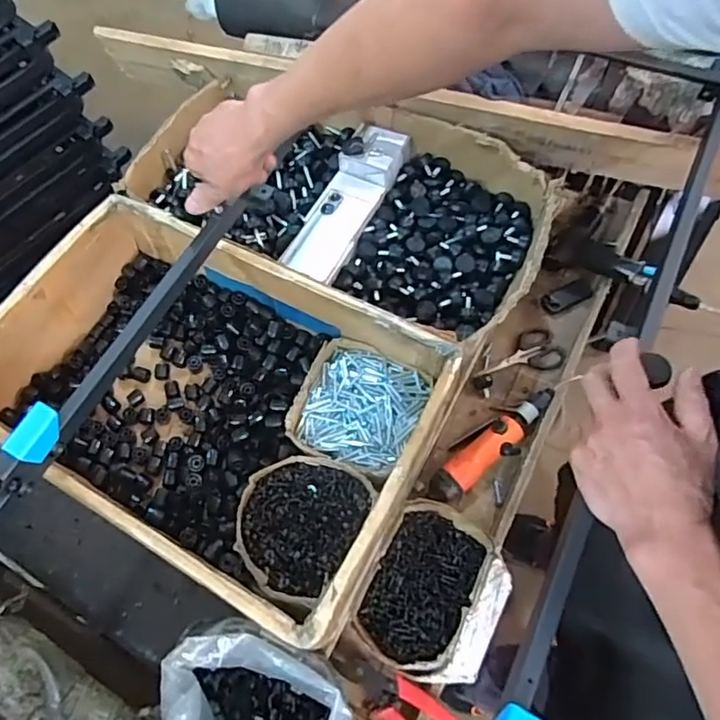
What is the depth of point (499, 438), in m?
0.74
